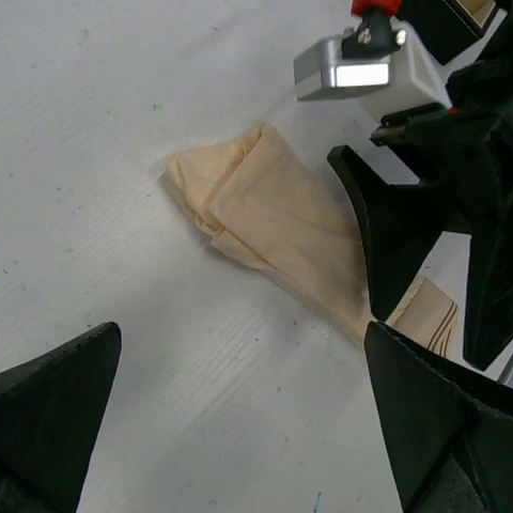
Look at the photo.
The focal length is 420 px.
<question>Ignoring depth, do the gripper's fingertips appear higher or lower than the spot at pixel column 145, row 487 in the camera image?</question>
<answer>Higher.</answer>
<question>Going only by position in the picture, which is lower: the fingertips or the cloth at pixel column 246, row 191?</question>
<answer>The fingertips.</answer>
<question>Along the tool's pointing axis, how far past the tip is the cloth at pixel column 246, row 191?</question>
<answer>Approximately 6.6in.</answer>
